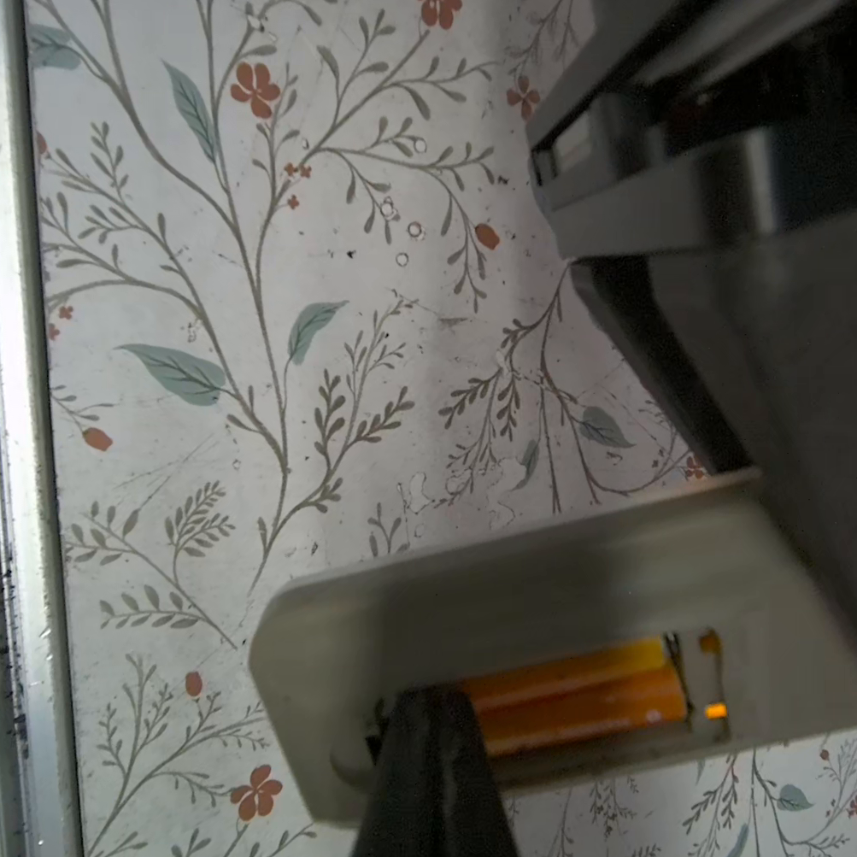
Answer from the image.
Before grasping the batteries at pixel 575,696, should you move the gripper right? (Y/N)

Y

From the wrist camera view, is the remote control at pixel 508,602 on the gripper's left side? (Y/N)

N

